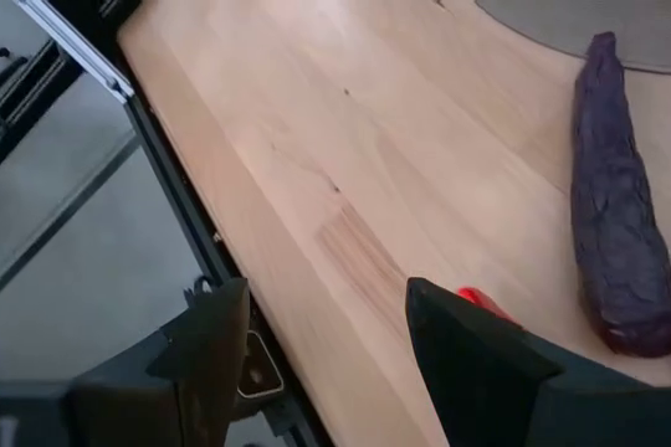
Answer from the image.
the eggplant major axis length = 14.9 cm
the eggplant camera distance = 17.0 cm
